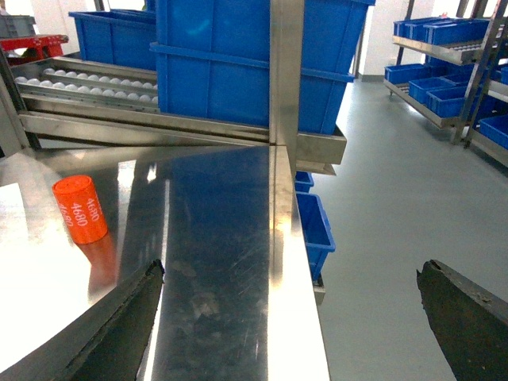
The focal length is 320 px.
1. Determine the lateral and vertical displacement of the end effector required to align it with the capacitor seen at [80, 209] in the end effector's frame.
Left by 0.243 metres, down by 0.145 metres
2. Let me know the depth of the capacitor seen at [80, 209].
~0.404 metres
